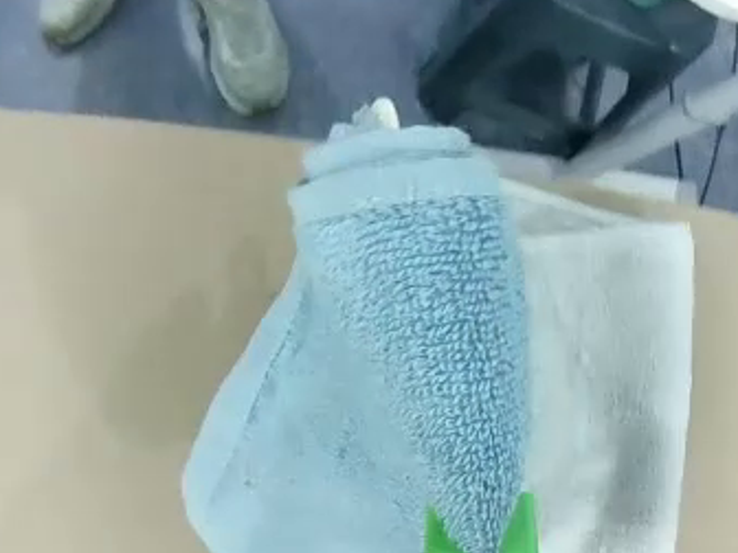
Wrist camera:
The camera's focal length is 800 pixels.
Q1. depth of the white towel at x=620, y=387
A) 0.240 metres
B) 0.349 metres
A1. B

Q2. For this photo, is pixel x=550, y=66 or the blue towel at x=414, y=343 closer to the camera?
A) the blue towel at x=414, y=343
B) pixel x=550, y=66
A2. A

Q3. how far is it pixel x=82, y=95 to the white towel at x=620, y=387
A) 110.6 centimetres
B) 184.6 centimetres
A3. A

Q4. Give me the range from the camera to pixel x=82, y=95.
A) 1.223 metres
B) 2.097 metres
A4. A

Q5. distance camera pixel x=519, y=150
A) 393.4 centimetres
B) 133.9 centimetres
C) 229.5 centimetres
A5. B

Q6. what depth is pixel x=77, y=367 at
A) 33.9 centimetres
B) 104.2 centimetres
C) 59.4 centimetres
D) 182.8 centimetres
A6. A

